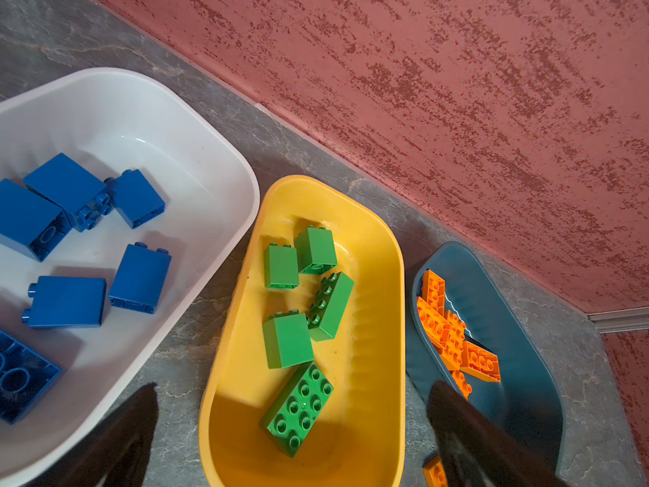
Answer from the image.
[request] If the robot's rightward approach in the camera view was meant to end in line with the glossy square blue brick at column 67, row 305, which error did it make, stopped short or overshot?
[reply] overshot
[request] Which would a lidar pulse from the camera bounce back from sooner: the orange brick at column 478, row 360 or the glossy square blue brick at column 67, row 305?
[reply] the glossy square blue brick
[request] Would 'it's to the right of the orange brick at column 478, row 360' be a correct hint for locating the blue lego brick at column 13, row 215 in this photo?
[reply] no
[request] If you flipped this picture across its vertical axis, on which side of the orange brick at column 478, row 360 would the glossy square blue brick at column 67, row 305 be: right or left?
[reply] right
